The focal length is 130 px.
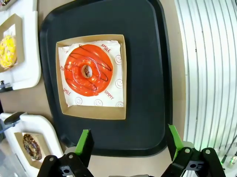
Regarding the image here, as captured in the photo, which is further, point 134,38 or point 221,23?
point 221,23

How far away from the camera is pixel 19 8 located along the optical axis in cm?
26.2

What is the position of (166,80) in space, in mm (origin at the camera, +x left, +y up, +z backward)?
(-88, 18, -235)

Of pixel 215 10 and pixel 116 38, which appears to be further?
pixel 215 10

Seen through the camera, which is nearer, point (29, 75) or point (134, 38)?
point (134, 38)

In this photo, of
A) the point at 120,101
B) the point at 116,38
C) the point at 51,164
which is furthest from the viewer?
the point at 120,101

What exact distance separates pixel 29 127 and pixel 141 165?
1.119 ft

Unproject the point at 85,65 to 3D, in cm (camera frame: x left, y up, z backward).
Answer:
(6.3, 4.7, -24.5)

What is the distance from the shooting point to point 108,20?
23.2 cm

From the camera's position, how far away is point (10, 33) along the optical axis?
28.5 cm

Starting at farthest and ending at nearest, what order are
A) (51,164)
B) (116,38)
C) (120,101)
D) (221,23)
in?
(221,23), (120,101), (116,38), (51,164)

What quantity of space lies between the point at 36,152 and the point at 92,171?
0.581ft

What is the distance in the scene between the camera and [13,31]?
0.914 ft

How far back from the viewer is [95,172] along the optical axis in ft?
1.070

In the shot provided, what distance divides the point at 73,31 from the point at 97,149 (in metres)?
0.275

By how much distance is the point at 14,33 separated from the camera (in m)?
0.280

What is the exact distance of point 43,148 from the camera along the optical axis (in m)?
0.321

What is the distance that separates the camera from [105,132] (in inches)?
11.27

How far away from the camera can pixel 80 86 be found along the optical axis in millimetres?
243

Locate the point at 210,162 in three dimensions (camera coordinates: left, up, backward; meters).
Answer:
(-0.064, -0.050, -0.067)

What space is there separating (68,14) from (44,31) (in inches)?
2.73

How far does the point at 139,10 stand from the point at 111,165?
1.181 feet

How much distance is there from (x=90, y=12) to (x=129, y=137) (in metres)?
0.275
